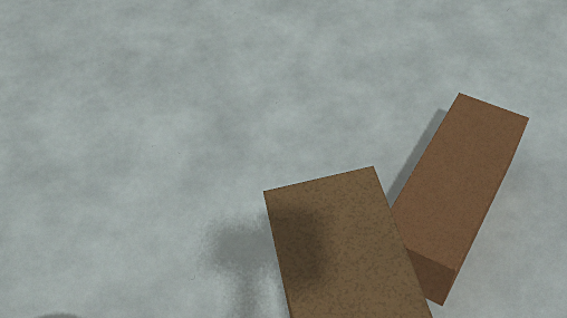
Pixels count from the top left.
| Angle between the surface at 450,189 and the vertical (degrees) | 90 |
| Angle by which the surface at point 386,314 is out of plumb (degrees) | 90 |
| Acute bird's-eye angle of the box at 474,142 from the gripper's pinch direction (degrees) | 59 |
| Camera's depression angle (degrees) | 52 |
